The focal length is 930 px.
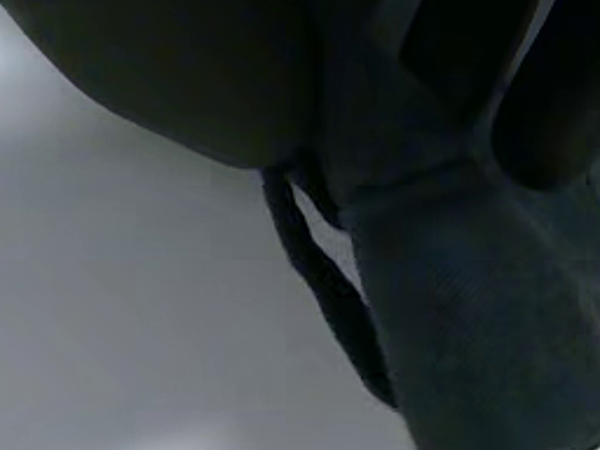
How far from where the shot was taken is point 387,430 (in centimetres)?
19.3

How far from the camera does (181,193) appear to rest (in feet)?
0.620

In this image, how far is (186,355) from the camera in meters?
0.176

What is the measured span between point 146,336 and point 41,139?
4.2cm

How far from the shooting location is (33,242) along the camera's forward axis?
17.0 cm

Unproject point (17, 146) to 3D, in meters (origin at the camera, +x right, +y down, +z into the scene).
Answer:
(-0.051, -0.014, 0.175)

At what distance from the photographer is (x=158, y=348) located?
17.3cm

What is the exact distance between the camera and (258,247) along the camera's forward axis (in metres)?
0.193

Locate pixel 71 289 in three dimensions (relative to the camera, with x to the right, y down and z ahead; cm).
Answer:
(-4.0, 1.1, 17.0)

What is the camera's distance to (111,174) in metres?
0.183

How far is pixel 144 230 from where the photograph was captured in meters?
0.182

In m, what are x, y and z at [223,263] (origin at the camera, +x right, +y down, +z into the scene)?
(-0.015, 0.008, 0.188)

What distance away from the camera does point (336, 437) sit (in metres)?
0.185
